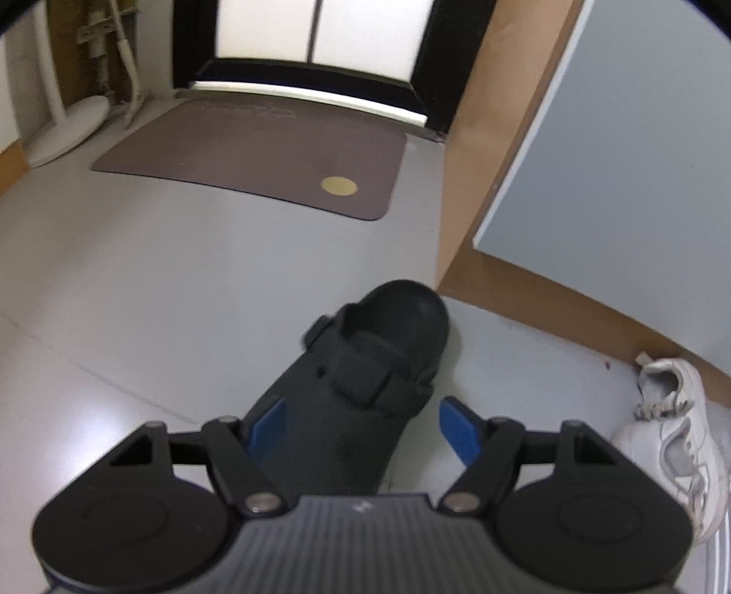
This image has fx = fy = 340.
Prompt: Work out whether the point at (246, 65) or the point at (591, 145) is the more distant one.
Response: The point at (246, 65).

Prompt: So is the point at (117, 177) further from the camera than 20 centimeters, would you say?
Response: Yep.

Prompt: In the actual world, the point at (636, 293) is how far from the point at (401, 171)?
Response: 42.8 centimeters.

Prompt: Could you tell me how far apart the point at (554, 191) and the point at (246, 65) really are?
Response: 75.8 centimeters.

